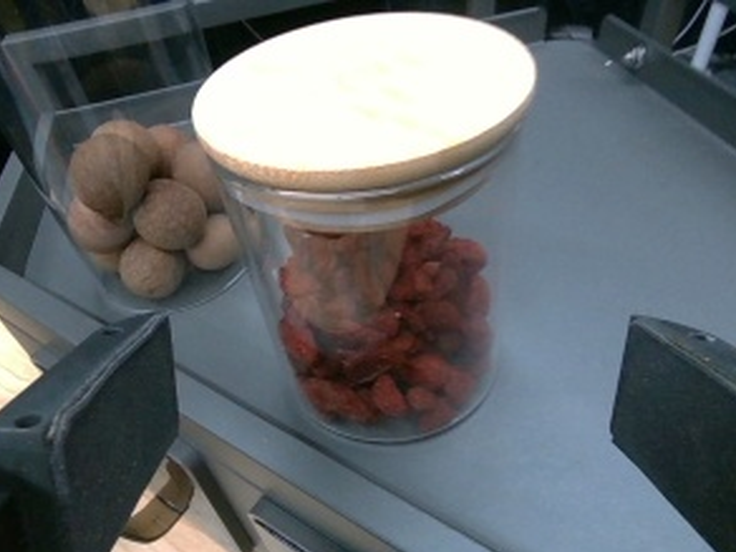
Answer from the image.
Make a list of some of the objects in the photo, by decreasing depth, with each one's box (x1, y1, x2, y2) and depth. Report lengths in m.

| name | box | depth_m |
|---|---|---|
| red dried berry | [418, 403, 456, 431] | 0.142 |
| red dried berry | [444, 368, 479, 408] | 0.137 |
| red dried berry | [406, 386, 441, 411] | 0.135 |
| red dried berry | [371, 376, 408, 418] | 0.133 |
| red dried berry | [464, 318, 494, 355] | 0.129 |
| red dried berry | [277, 318, 320, 373] | 0.129 |
| red dried berry | [406, 353, 451, 391] | 0.128 |
| red dried berry | [340, 348, 396, 386] | 0.126 |
| red dried berry | [434, 330, 464, 358] | 0.125 |
| red dried berry | [461, 275, 492, 315] | 0.122 |
| red dried berry | [416, 300, 464, 330] | 0.117 |
| red dried berry | [434, 265, 459, 297] | 0.111 |
| red dried berry | [444, 237, 486, 275] | 0.108 |
| clear glass jar | [194, 13, 534, 441] | 0.103 |
| red dried berry | [408, 219, 451, 260] | 0.100 |

